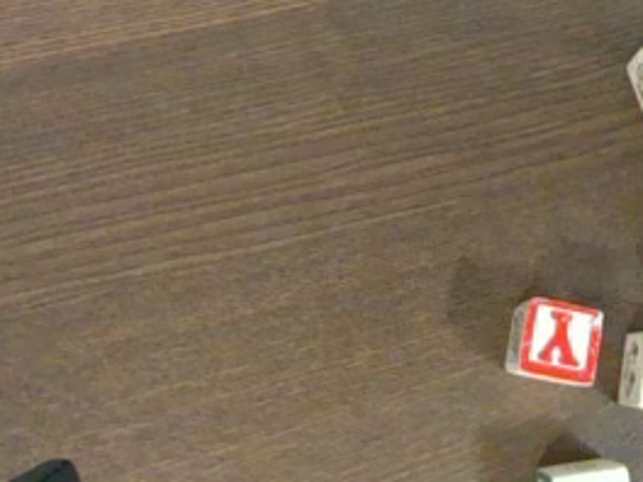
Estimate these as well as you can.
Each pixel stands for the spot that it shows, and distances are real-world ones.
Input: Between pixel (459, 407) and pixel (103, 410), how far is it? Reply in plain English.
Output: They're about 14.2 cm apart.
Input: Can you tell how far pixel (337, 266) is from the camera? Reply in plain English.
Output: Somewhere near 34.3 cm.
Input: Range to pixel (103, 410)? Reply in plain English.
Output: It's roughly 33.8 cm from the lens.
